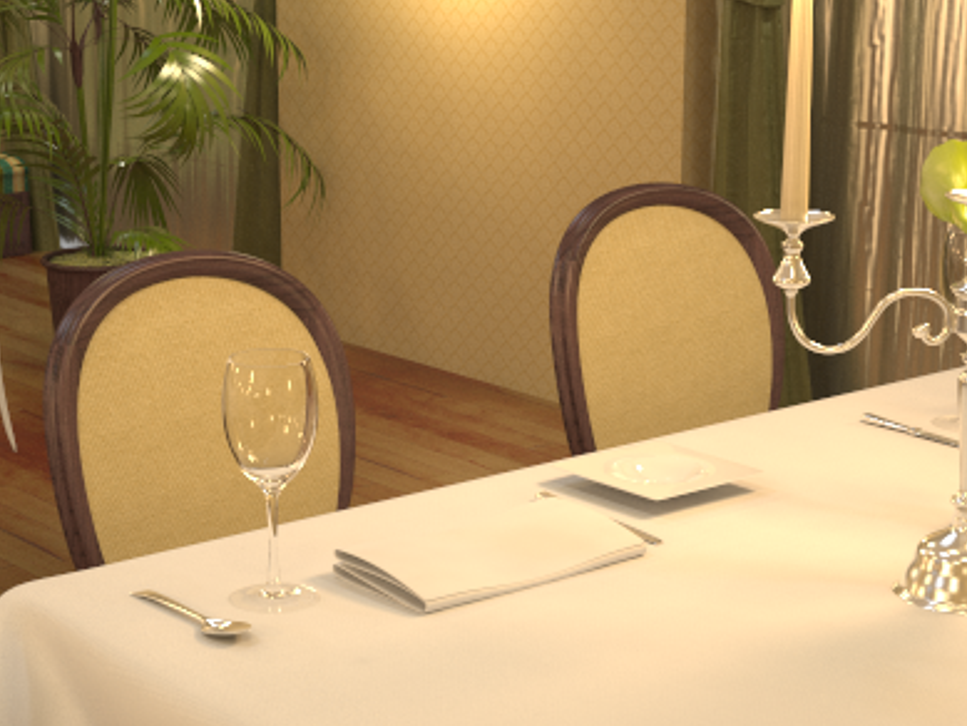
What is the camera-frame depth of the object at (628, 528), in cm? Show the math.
Opposite edges: (543, 490), (660, 542)
Physical size across the view ≈ 12.9 cm
Size in pixels = √((660 - 543)² + (542 - 490)²) = 128 px
Focal length ≈ 2200 px
Depth = focal length × physical size / size in pixels = 2200 × 12.9 / 128 = 221.7 cm
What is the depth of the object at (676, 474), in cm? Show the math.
Opposite edges: (570, 470), (758, 472)
Physical size across the view ≈ 20.0 cm
Size in pixels = √((758 - 570)² + (472 - 470)²) = 188 px
Depth = focal length × physical size / size in pixels = 2200 × 20.0 / 188 = 234.0 cm
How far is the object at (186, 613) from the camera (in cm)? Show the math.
Opposite edges: (133, 594), (247, 634)
Physical size across the view ≈ 10.9 cm
Size in pixels = √((247 - 133)² + (634 - 594)²) = 121 px
Depth = focal length × physical size / size in pixels = 2200 × 10.9 / 121 = 198.2 cm
